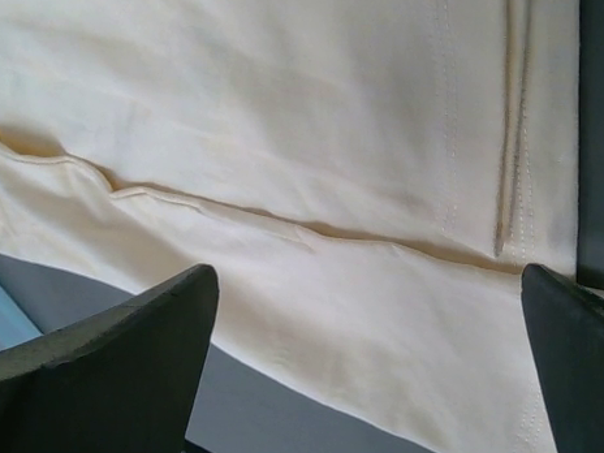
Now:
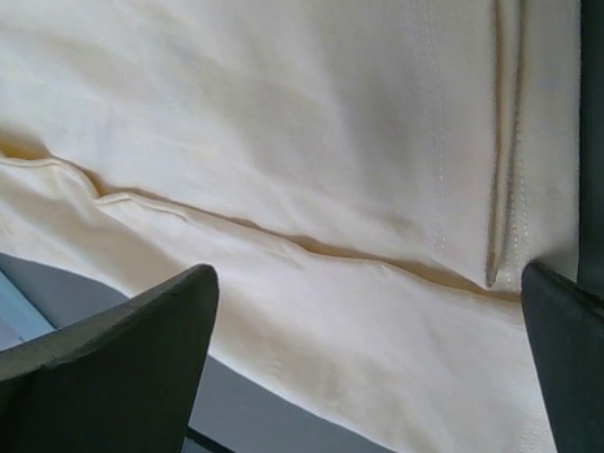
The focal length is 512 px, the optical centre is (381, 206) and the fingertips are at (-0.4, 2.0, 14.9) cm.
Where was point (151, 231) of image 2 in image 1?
[163, 225]
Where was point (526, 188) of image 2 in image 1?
[531, 160]
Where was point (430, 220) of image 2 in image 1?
[441, 197]
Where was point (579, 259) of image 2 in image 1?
[579, 231]
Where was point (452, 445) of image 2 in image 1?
[455, 426]
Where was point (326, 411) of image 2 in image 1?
[331, 399]
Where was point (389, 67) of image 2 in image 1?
[408, 52]
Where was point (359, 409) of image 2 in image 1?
[364, 395]
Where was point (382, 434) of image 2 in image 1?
[386, 419]
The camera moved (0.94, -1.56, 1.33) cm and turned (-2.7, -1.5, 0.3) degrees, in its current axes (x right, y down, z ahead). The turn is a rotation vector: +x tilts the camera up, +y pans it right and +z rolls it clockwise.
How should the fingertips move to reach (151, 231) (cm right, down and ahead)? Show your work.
Same point in image 1: (163, 225)
Lens distortion: small
Corrected for the turn = (163, 225) rotated by (2.7, 1.5, -0.3) degrees = (179, 202)
Parallax in y = 202 - 231 = -29 px
Pixels from centre = 202 - 206 = -4 px
Depth = (focal length * move down - pixels from centre * move ahead) / parallax = (512 * (-1.56) - (-4) * 1.33) / (-29) = (-798.72 - (-5.32)) / (-29) = -793.4 / (-29) = 27.4 cm
Right of the camera = (x - centre x) * depth / focal length = (151 - 381) * 27.4 / 512 = -12.3 cm
Down from the camera = (y - centre y) * depth / focal length = (231 - 206) * 27.4 / 512 = 1.3 cm
From the fingertips = (right, down, depth) - fingertips = (-12.3, 1.3, 27.4) - (-0.4, 2.0, 14.9) = (-11.9, -0.7, 12.5) cm
Would the fingertips close on that exact spot? no
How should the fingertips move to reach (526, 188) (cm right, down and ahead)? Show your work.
Same point in image 1: (531, 160)
Lens distortion: small
Corrected for the turn = (531, 160) rotated by (2.7, 1.5, -0.3) degrees = (546, 134)
Parallax in y = 134 - 188 = -54 px
Pixels from centre = 134 - 206 = -72 px
Depth = (focal length * move down - pixels from centre * move ahead) / parallax = (512 * (-1.56) - (-72) * 1.33) / (-54) = (-798.72 - (-95.76)) / (-54) = -702.96 / (-54) = 13.0 cm
Right of the camera = (x - centre x) * depth / focal length = (526 - 381) * 13.0 / 512 = 3.7 cm
Down from the camera = (y - centre y) * depth / focal length = (188 - 206) * 13.0 / 512 = -0.5 cm
From the fingertips = (right, down, depth) - fingertips = (3.7, -0.5, 13.0) - (-0.4, 2.0, 14.9) = (4.1, -2.5, -1.9) cm
Would the fingertips close on that exact spot? no
